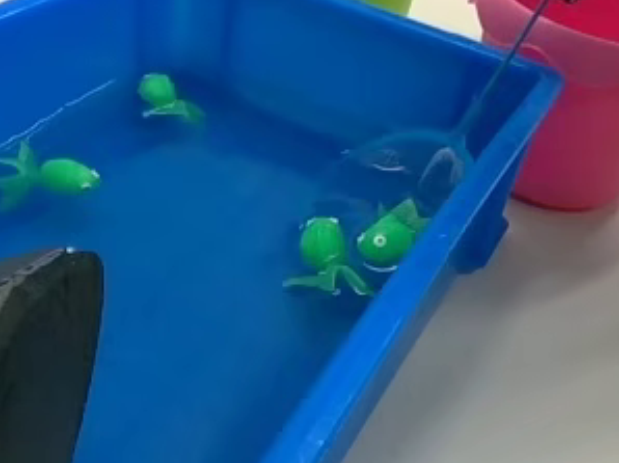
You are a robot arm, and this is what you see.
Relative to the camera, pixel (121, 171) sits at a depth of 0.33 meters.
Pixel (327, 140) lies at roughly 0.35 meters from the camera.
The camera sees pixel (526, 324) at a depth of 0.29 meters.
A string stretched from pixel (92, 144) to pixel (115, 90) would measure 0.03 meters.
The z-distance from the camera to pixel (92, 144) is 0.34 meters.
